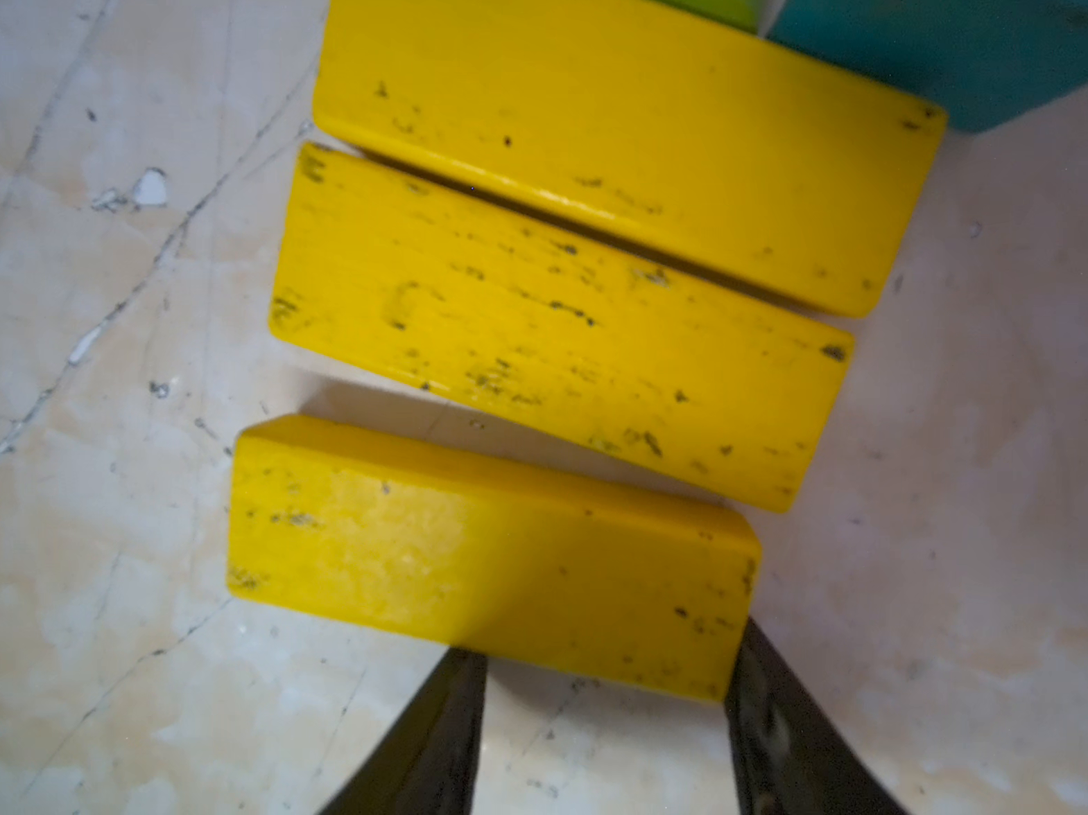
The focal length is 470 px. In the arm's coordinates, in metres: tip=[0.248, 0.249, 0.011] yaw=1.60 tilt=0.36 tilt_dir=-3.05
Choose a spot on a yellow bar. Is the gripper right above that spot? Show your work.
Yellow bar: pixel (546, 567)
Spot straight below the gripper: (595, 659)
Gap right in the picture ~ -0.008 m
Gap up in the picture ~ 0.024 m
Picture right, in the arm's axes = (cos(yaw), sin(yaw)) = (cos(1.60), sin(1.60)) = (-0.029, 1.000)
Picture up, in the arm's axes = (-sin(yaw), cos(yaw)) = (-1.000, -0.029)
Move = gap right * picture right + gap up * picture up = -0.008 * (-0.029, 1.000) + 0.024 * (-1.000, -0.029) = (-0.024, -0.009) m
Goal = tip + move = (0.248, 0.249) + (-0.024, -0.009) = (0.224, 0.240) m
Distance to move = sqrt((-0.024)**2 + (-0.009)**2) = 0.026 m
Lined up (within 0.02 m)? 0.026 >= 0.02, so no
